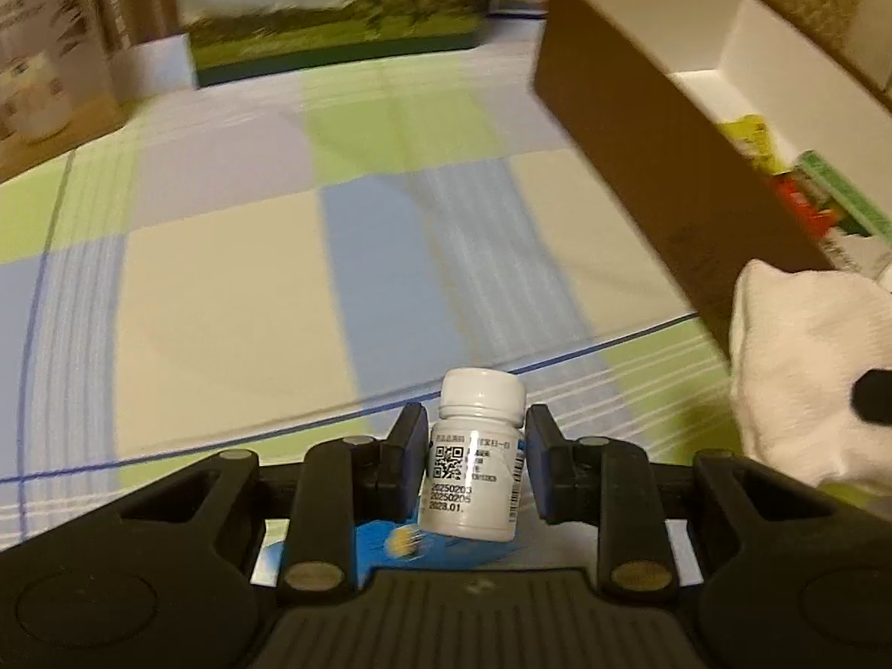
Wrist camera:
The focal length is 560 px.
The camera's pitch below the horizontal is 59 deg.
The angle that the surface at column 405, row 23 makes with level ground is 89 deg.
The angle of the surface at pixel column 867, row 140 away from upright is 0 deg.
